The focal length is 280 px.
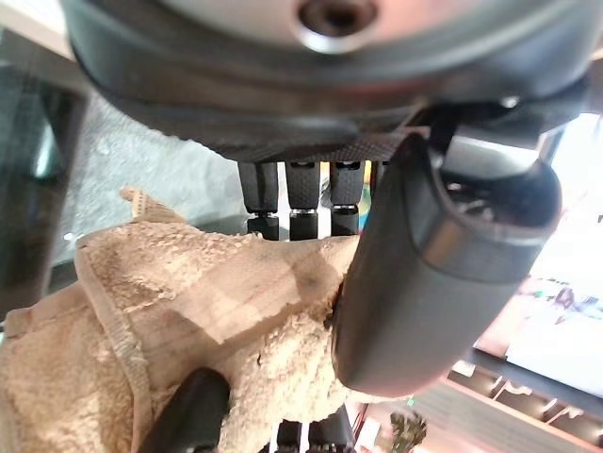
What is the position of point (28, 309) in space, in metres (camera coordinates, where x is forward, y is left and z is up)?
(0.129, 0.131, -0.032)

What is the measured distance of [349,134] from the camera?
0.199ft

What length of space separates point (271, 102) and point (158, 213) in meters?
0.104

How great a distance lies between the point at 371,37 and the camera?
0.137 feet

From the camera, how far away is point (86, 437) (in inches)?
4.02

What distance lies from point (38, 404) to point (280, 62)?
14.6cm

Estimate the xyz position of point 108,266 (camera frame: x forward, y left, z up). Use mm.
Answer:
(115, 84, -11)

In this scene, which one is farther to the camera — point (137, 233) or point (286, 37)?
point (137, 233)

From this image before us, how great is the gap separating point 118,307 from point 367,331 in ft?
0.314

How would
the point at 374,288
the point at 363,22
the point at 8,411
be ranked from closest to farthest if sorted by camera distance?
1. the point at 363,22
2. the point at 374,288
3. the point at 8,411

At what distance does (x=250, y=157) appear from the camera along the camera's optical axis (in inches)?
3.59

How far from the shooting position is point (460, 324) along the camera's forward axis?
0.216 ft

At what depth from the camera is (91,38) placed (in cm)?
4.6

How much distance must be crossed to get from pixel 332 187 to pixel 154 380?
107 mm

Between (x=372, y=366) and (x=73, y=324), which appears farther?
(x=73, y=324)

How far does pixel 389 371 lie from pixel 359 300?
0.084 ft

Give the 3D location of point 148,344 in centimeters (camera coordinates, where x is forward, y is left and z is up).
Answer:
(10.7, 6.3, -4.0)

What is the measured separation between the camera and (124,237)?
0.118 metres

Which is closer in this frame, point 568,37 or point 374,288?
point 568,37

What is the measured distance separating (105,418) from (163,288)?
0.166 ft

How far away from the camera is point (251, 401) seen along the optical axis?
0.096 metres

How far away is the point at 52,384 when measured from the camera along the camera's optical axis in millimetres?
108

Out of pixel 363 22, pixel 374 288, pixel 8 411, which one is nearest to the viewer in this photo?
pixel 363 22
